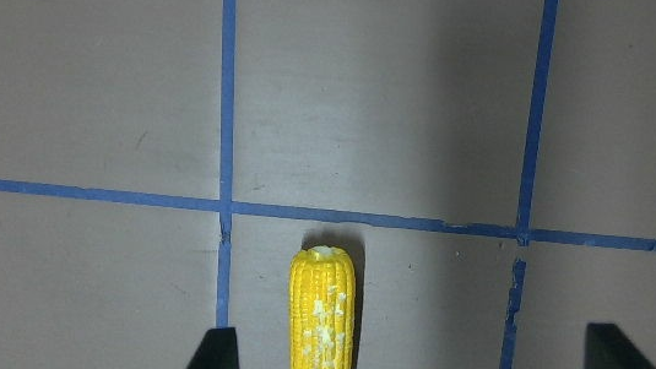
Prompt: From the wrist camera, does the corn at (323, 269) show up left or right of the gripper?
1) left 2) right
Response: 1

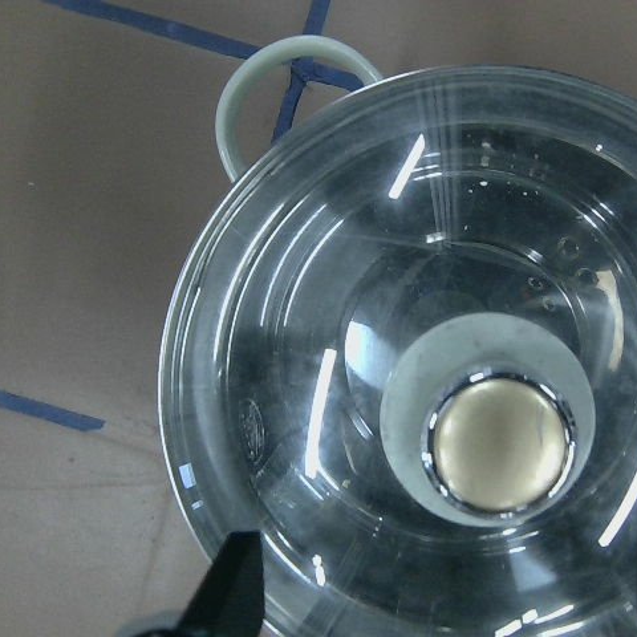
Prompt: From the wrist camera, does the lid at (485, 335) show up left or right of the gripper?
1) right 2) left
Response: 1

